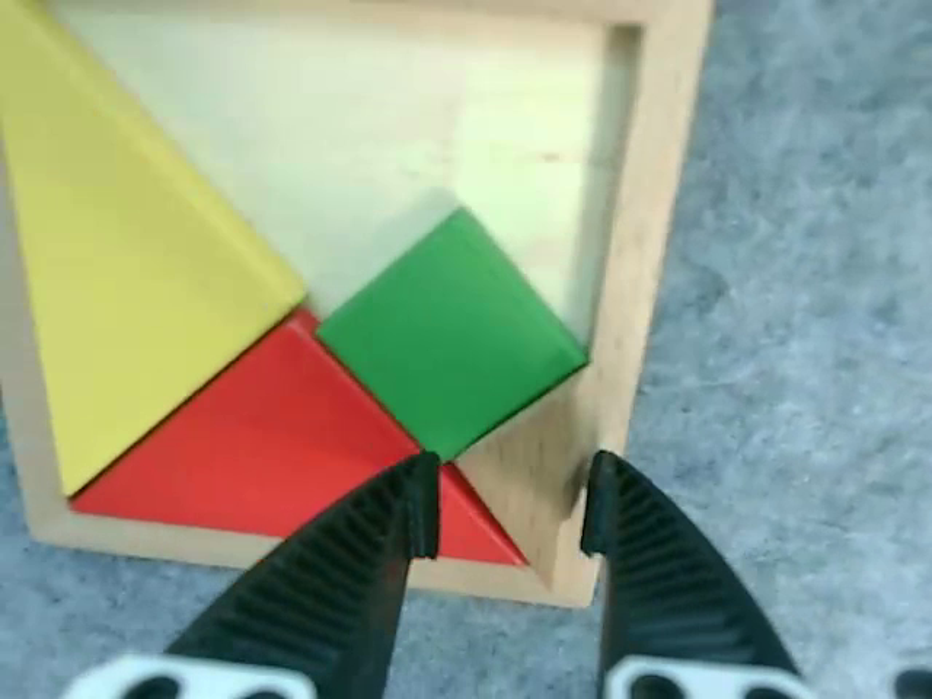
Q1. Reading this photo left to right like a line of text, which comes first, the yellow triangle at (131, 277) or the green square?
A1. the yellow triangle

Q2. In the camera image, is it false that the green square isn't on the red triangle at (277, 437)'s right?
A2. yes

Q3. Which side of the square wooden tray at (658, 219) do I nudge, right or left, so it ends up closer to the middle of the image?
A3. right

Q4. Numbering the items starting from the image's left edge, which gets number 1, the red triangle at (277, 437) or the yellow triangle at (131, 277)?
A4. the yellow triangle

